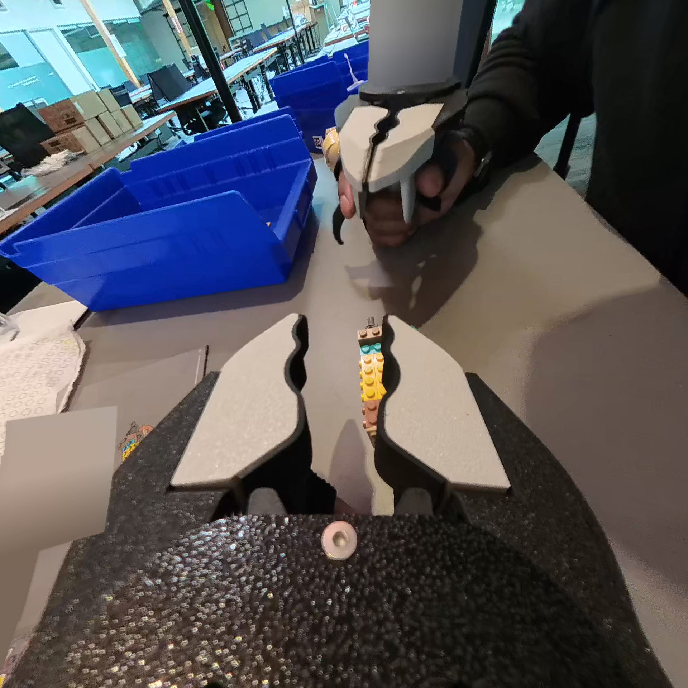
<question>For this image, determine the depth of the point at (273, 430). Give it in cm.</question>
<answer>7.2 centimeters</answer>
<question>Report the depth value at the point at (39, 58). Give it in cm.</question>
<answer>442.9 centimeters</answer>
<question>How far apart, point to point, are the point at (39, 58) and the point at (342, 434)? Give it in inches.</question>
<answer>303.6 inches</answer>
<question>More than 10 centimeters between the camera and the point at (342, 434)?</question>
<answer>yes</answer>
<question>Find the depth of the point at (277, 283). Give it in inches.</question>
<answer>12.1 inches</answer>
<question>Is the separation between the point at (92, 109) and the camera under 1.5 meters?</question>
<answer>no</answer>
